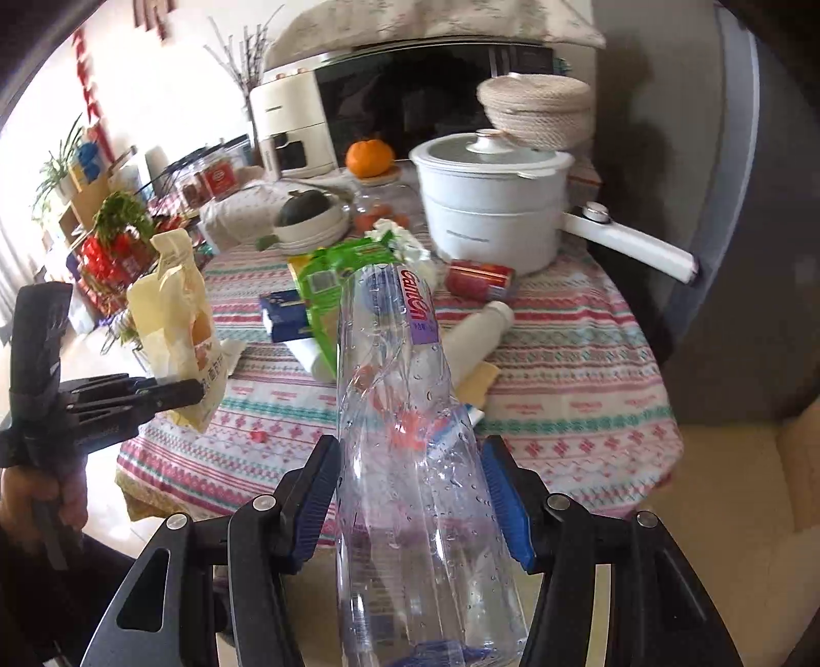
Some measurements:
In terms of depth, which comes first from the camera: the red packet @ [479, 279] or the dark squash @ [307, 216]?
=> The red packet
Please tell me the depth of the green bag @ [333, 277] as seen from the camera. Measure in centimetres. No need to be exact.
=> 35 centimetres
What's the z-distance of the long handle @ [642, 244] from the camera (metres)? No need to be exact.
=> 0.31 metres
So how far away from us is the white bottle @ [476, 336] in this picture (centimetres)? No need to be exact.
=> 33 centimetres
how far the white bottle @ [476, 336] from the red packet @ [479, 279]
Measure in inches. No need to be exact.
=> 4 inches
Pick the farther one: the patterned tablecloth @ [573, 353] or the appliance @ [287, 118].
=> The appliance
